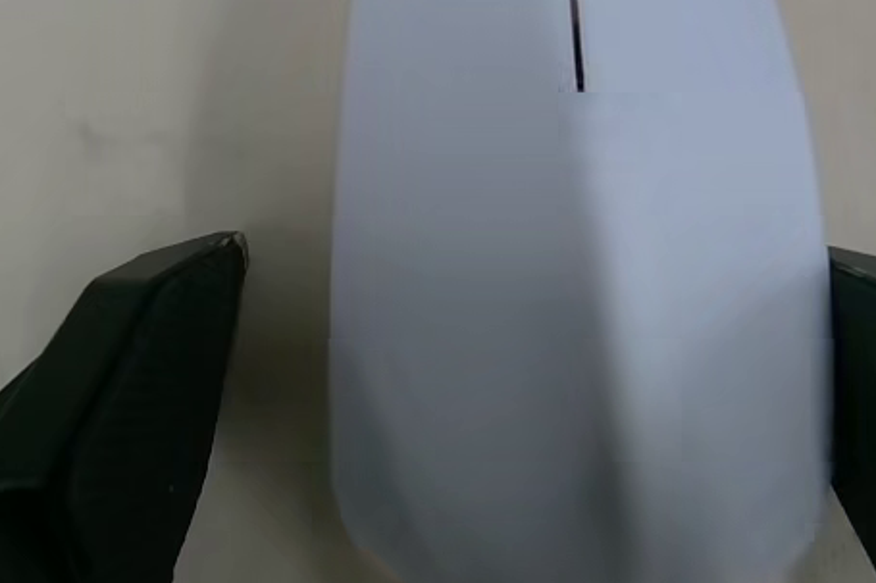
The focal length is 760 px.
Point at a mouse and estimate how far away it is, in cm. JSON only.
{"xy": [574, 245], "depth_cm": 7.8}
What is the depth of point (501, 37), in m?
0.091
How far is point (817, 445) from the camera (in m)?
0.082
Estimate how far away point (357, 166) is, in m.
0.094
